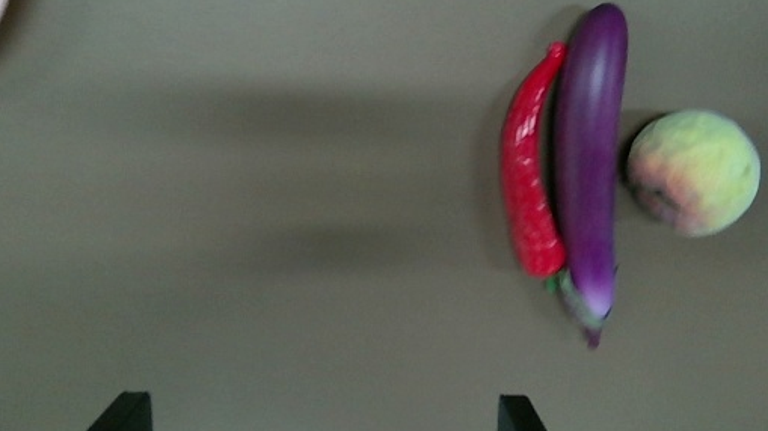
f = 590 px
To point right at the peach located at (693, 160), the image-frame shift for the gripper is up.
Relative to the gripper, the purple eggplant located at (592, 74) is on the right.
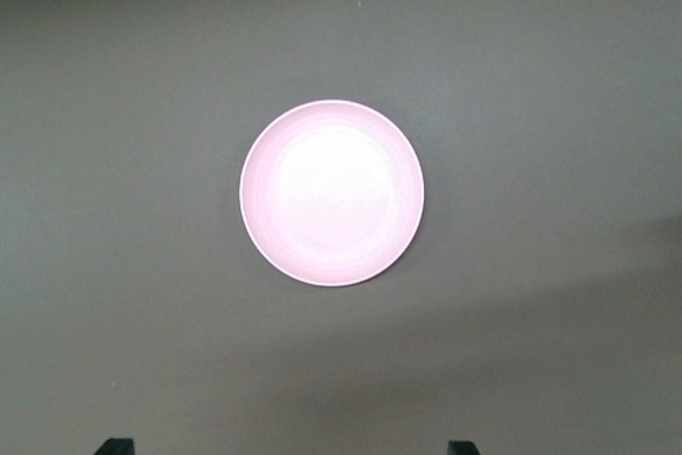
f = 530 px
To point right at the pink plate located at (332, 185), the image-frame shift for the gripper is up.
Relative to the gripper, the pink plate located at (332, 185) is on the right.
